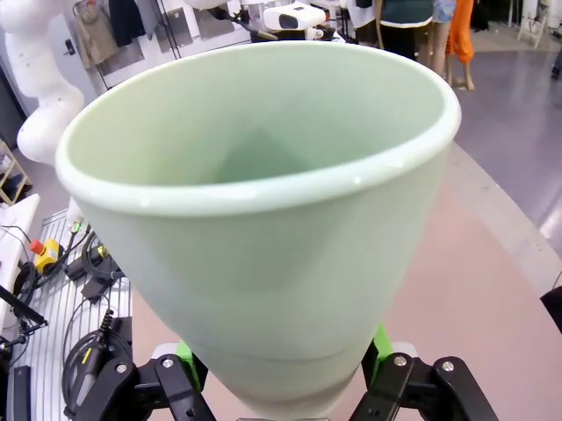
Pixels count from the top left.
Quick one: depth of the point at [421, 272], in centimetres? The camera is 42.6 centimetres from the point at [421, 272].
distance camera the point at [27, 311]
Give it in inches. That's 19.6 inches.
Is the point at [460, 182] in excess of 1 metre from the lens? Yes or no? yes
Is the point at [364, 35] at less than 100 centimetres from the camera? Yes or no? no
